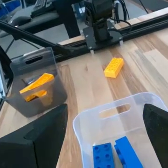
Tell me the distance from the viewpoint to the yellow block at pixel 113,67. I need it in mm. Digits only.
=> 408
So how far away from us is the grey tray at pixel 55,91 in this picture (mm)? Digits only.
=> 355
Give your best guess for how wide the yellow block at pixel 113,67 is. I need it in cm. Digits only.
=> 3.9
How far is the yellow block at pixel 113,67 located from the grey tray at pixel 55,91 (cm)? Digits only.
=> 16.6
